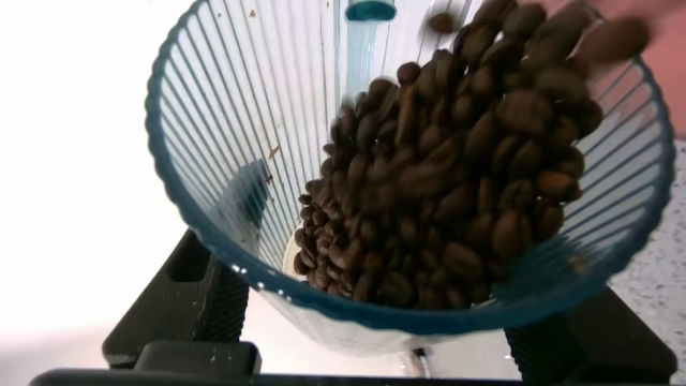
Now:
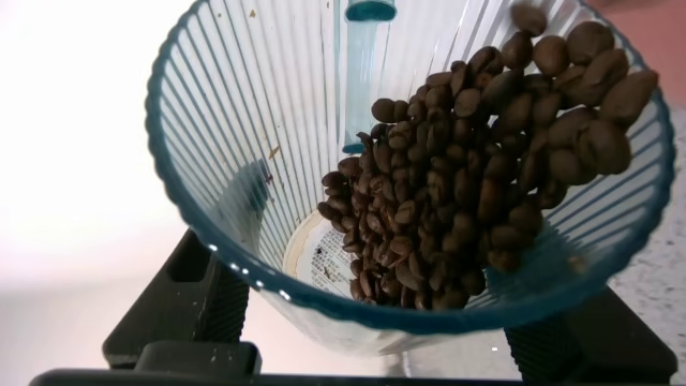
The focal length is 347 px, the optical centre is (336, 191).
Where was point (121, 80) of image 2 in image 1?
[99, 132]
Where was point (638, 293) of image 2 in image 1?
[632, 291]
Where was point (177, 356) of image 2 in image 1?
on the gripper
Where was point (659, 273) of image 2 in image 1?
[647, 271]
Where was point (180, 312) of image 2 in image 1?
on the gripper
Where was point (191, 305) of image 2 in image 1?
on the gripper
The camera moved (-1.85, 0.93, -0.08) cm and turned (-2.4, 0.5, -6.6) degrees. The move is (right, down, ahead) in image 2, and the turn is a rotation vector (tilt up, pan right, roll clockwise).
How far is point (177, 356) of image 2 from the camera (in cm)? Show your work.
Match in image 1: it moves with the camera, so can't triangulate
Depth by eye ≈ 6.1 cm
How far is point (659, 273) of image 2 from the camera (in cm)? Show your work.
Match in image 1: (647, 271)
Lens distortion: small
With the camera's turn undone = (647, 271) rotated by (2.4, -0.5, 6.6) degrees = (628, 290)
Shift in x = 628 - 659 = -31 px
Pixels from centre = 628 - 336 = 292 px
Depth = (focal length * move right - pixels from centre * move ahead) / shift = (347 * (-1.85) - 292 * (-0.08)) / (-31) = (-641.95 - (-23.36)) / (-31) = -618.59 / (-31) = 20.0 cm
